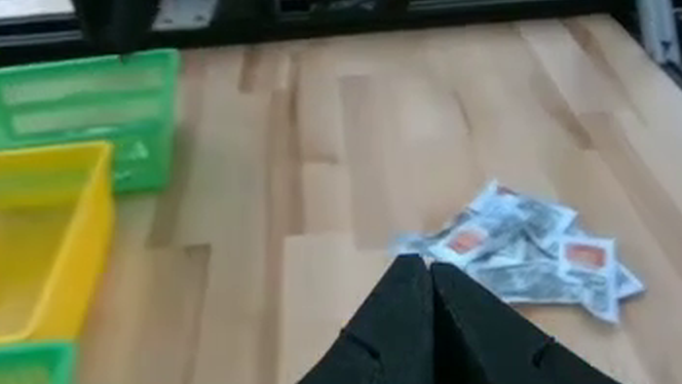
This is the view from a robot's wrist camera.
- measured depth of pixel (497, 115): 48 centimetres.
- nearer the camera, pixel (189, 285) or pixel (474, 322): Pixel (474, 322).
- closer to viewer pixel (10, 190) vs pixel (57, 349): Pixel (57, 349).
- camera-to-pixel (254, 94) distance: 54 centimetres.
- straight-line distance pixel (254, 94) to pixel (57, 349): 31 centimetres.
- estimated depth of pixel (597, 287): 33 centimetres.
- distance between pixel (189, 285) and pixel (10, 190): 13 centimetres.
